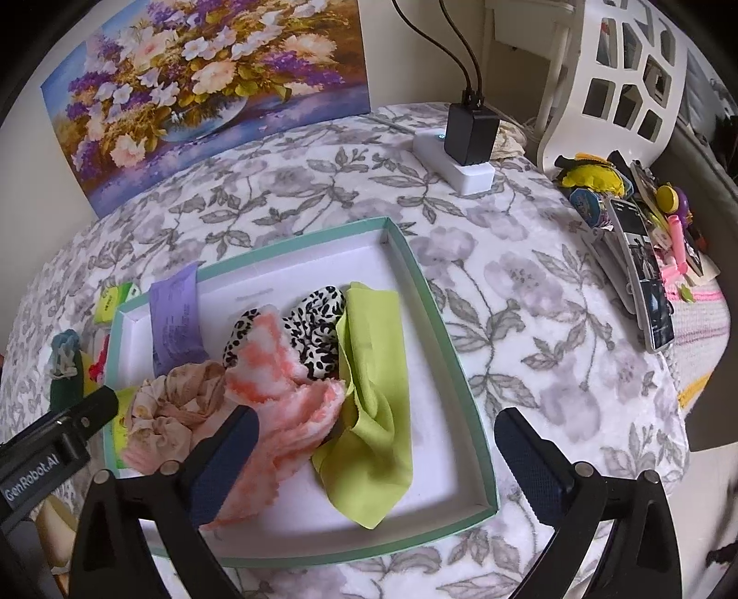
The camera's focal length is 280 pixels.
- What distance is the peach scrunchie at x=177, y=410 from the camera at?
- 148 mm
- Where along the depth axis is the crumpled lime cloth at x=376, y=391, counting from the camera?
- 153 mm
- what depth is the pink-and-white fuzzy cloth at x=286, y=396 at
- 128 mm
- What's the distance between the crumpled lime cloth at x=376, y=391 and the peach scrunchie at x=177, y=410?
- 132 mm
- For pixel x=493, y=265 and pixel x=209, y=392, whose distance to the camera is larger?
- pixel x=493, y=265
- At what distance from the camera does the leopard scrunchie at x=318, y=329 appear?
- 182 mm
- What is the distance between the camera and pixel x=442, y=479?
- 161 mm
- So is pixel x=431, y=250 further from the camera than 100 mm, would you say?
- yes
